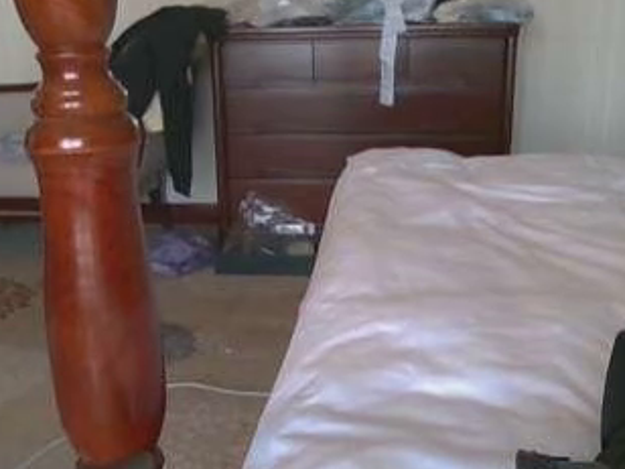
(1) Looking from the camera, how much further away is the spot at pixel (175, 102) than the spot at pixel (224, 378)? Measure in feet. Answer in a sentence.
Solution: That's about 2.3 feet.
(2) How do the spot at pixel (508, 248) and the spot at pixel (244, 183) compare, which is closer to the camera? Tell me briefly.
Solution: Should be the spot at pixel (508, 248).
(3) how far the spot at pixel (483, 139) from the spot at pixel (224, 378)
Measure in feet. Tell me briefly.
Solution: 5.1 feet
(4) For this image, is the spot at pixel (244, 124) less than 6 feet away from the camera? True or false?
Solution: false
(5) distance from camera to the spot at pixel (145, 439)? Measure in feet. Answer in a sentence.
Solution: It's 2.2 feet away.
(6) Find the distance between the spot at pixel (483, 139) and the camera. Measure in feet. Tell me briefly.
Solution: Roughly 10.3 feet.
(7) Please estimate how far the spot at pixel (508, 248) lies from the spot at pixel (244, 124). Measure in feet. Tell me briefly.
Solution: About 7.5 feet.
